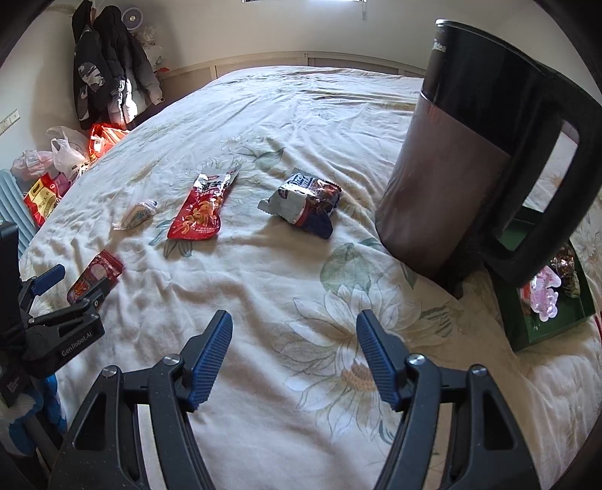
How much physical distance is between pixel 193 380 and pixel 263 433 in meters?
0.09

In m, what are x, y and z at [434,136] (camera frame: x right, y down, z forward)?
(0.109, -0.090, 0.140)

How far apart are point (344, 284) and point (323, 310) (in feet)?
0.11

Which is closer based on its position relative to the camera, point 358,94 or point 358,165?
point 358,165

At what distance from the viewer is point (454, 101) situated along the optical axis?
107mm

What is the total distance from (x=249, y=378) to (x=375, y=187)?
0.899 ft

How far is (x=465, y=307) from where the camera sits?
0.18 m

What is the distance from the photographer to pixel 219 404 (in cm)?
13.1

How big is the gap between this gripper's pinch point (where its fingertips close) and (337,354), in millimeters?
58

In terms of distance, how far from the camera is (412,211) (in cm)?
19.6

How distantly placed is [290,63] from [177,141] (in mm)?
1665

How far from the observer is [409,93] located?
0.71 metres

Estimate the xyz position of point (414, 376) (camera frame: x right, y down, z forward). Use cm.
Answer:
(4.2, 4.3, 6.4)

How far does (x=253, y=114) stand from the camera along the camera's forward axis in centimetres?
46.3

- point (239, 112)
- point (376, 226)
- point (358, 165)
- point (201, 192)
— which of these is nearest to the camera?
point (376, 226)

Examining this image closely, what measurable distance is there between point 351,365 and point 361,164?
27.6 centimetres

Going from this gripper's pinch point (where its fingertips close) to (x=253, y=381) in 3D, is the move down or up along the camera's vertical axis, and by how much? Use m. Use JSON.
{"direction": "down", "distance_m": 0.054}

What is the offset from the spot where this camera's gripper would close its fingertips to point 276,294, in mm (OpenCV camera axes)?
(-16, -2, 59)

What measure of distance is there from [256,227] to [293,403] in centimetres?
17.1

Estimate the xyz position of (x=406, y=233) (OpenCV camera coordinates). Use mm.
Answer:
(112, -19, 213)

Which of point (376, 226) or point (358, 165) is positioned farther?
point (358, 165)

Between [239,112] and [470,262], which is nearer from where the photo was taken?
[470,262]

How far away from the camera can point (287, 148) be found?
0.33 m

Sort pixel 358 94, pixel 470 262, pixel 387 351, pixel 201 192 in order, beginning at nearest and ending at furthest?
1. pixel 387 351
2. pixel 470 262
3. pixel 201 192
4. pixel 358 94

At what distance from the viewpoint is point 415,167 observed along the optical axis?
17.4 cm

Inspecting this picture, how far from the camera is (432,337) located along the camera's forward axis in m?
0.16

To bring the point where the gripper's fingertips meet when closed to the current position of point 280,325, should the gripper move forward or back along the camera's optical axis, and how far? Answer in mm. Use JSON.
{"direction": "forward", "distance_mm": 41}
